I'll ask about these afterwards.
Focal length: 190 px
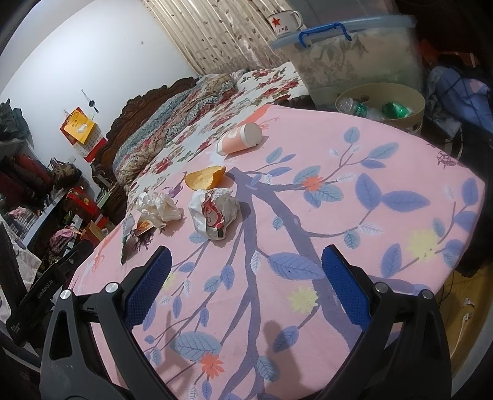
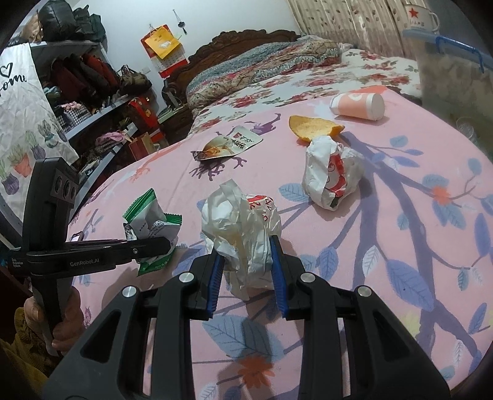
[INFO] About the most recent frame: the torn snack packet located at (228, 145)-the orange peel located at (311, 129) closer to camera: the orange peel
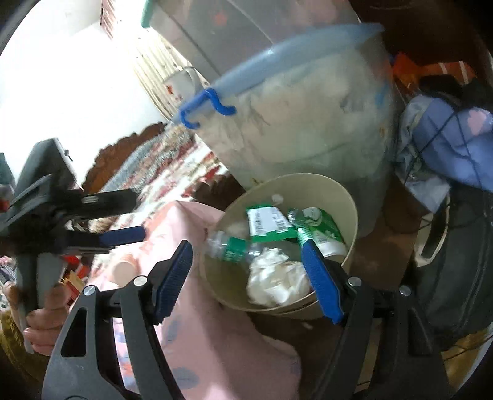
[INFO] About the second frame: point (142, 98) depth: 175.9 centimetres
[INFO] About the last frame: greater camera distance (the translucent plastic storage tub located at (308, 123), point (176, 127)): point (176, 127)
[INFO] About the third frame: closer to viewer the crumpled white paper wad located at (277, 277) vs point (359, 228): the crumpled white paper wad located at (277, 277)
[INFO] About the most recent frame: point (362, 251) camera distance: 33.9 centimetres
